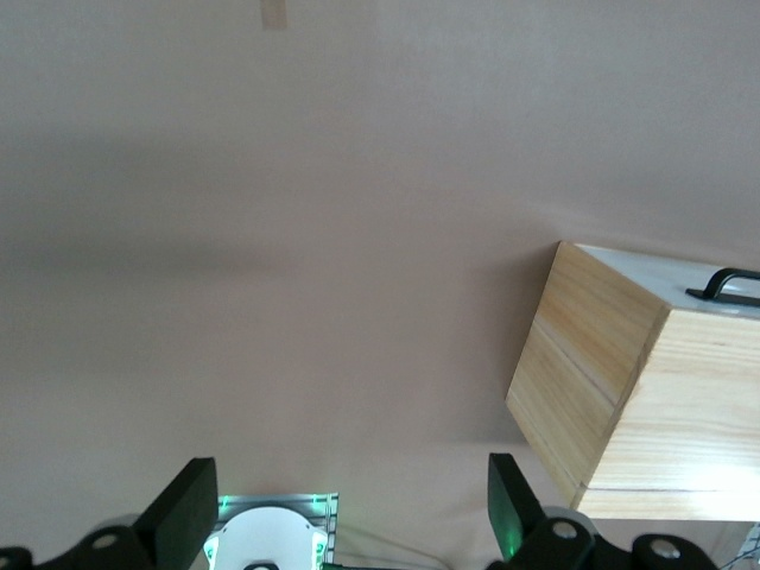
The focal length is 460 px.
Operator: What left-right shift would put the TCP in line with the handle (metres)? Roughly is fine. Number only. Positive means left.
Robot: -0.34
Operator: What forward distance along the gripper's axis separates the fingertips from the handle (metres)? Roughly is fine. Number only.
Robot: 0.29
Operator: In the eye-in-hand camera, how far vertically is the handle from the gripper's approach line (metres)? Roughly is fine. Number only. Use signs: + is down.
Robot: -0.03
